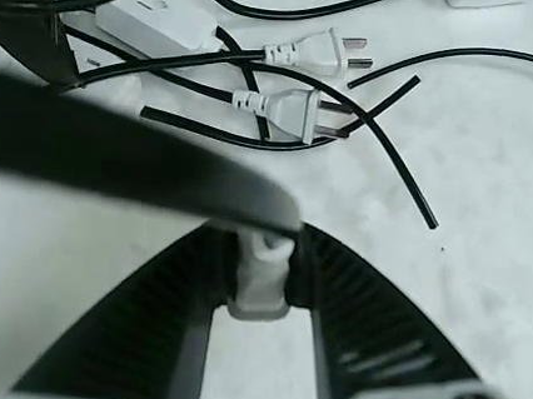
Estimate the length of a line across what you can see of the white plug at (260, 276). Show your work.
Real size ≈ 1.1 cm
Opposite edges: (237, 273), (286, 280)
Size in pixels = √((286 - 237)² + (280 - 273)²) = 49 px
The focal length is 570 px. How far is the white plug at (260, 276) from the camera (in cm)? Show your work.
Distance = focal length × real size / size in pixels = 570 × 1.1 / 49 = 12.8 cm
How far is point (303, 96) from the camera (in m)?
0.26
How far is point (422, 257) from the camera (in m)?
0.24
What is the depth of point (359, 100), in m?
0.27
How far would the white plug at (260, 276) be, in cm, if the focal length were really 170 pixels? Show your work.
Distance = focal length × real size / size in pixels = 170 × 1.1 / 49 = 3.8 cm
